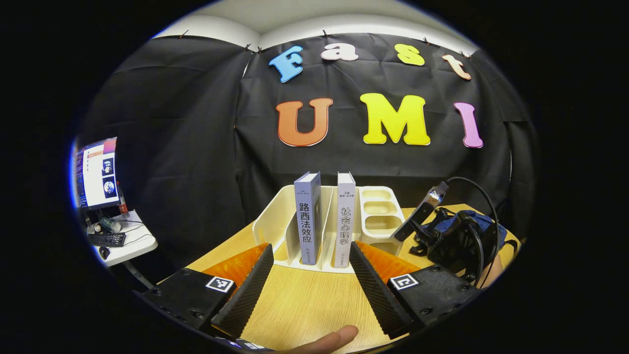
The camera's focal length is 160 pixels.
**Question:** In this picture, how far from the camera is the shelf at (275, 216)? Round it.
**Answer:** 44 centimeters

**Question:** Identify the one closer to the camera: the grey book at (308, 219) or pixel (369, 235).
**Answer:** pixel (369, 235)

**Question:** Tell me: pixel (396, 204) or pixel (329, 78), which is nearer the camera?
**Answer:** pixel (396, 204)

